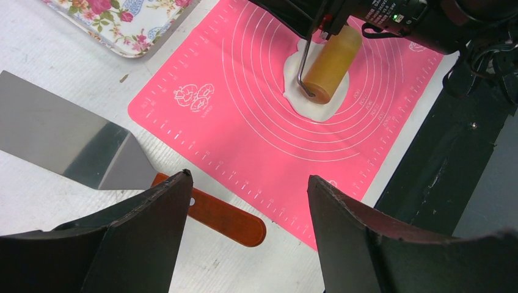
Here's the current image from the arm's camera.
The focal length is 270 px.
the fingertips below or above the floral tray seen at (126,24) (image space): Below
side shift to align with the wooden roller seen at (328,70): Right by 0.085 m
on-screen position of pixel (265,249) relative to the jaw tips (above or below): Below
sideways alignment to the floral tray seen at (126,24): Left by 0.143 m
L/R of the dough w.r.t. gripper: Right
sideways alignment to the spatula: Left by 0.203 m
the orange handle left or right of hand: Left
